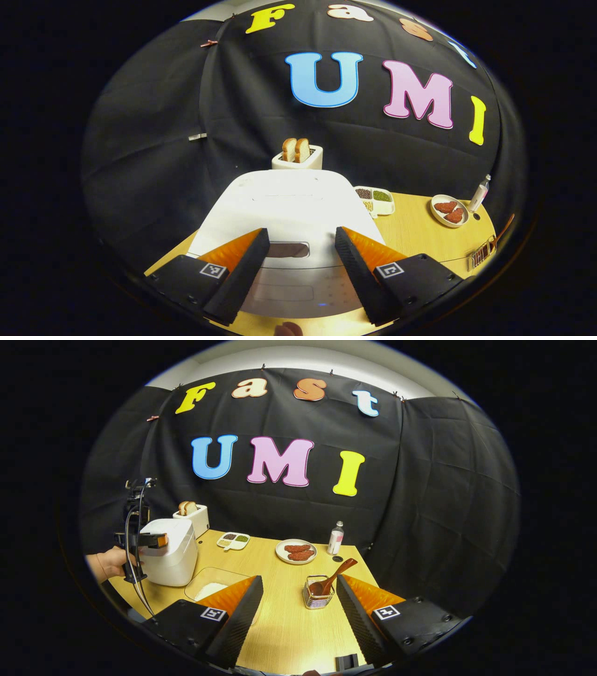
Q: How far from pixel 287,479 is the wooden table located at 280,620, in mm?
A: 739 mm
Q: The wooden table located at 280,620 is how far from the camera, in mm?
A: 307 mm
Q: What's the distance from my viewpoint to the small bottle located at 336,538, in mm?
A: 653 mm
